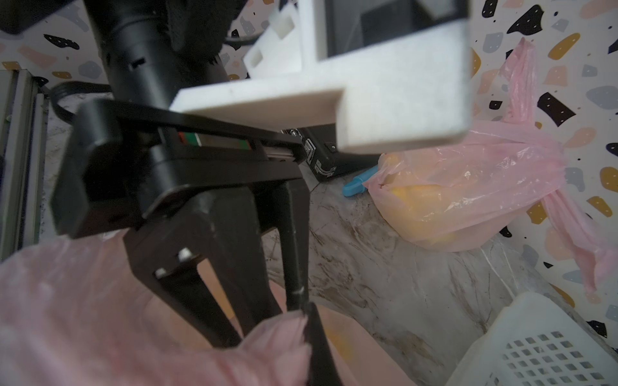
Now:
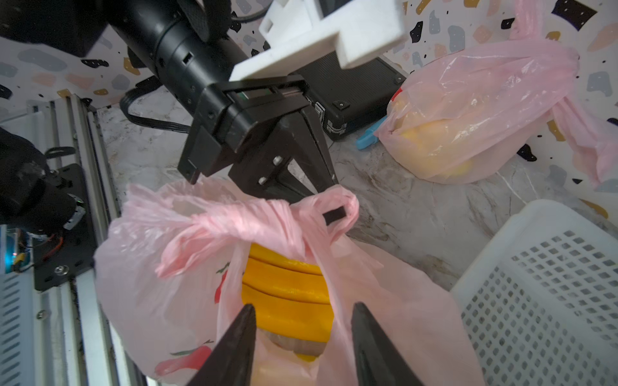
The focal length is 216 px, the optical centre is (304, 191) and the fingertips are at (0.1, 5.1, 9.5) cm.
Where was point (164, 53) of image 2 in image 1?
[114, 48]
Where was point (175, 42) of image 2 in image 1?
[133, 40]
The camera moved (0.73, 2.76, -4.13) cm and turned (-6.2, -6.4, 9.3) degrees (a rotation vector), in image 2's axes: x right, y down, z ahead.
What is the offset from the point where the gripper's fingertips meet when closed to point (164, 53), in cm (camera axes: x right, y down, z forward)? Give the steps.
Same point in image 1: (114, 48)
Lens distortion: small
With the camera's turn undone = (114, 48) rotated by (6.2, 6.4, -9.3) degrees = (121, 59)
Disparity in x = 121 - 164 = -43 px
Pixels from centre = 121 - 304 = -183 px
Depth = (focal length · move right - pixels from centre · move ahead) / disparity = (216 · 0.73 - (-183) · (-4.13)) / (-43) = (157.68 - 755.79) / (-43) = -598.11 / (-43) = 13.9 cm
Right of the camera ≈ -9.0 cm
Down from the camera ≈ -8.3 cm
Offset = (right, down, depth) - fingertips = (-9.0, -8.3, 13.9) - (0.1, 5.1, 9.5) = (-9.1, -13.4, 4.4) cm
Between the fingers? no
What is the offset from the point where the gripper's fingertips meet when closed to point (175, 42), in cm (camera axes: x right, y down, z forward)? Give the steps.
Same point in image 1: (133, 40)
Lens distortion: small
With the camera's turn undone = (133, 40) rotated by (6.2, 6.4, -9.3) degrees = (135, 46)
Disparity in x = 135 - 175 = -40 px
Pixels from centre = 135 - 304 = -169 px
Depth = (focal length · move right - pixels from centre · move ahead) / disparity = (216 · 0.73 - (-169) · (-4.13)) / (-40) = (157.68 - 697.97) / (-40) = -540.29 / (-40) = 13.5 cm
Right of the camera ≈ -8.1 cm
Down from the camera ≈ -8.7 cm
Offset = (right, down, depth) - fingertips = (-8.1, -8.7, 13.5) - (0.1, 5.1, 9.5) = (-8.2, -13.8, 4.0) cm
Between the fingers? no
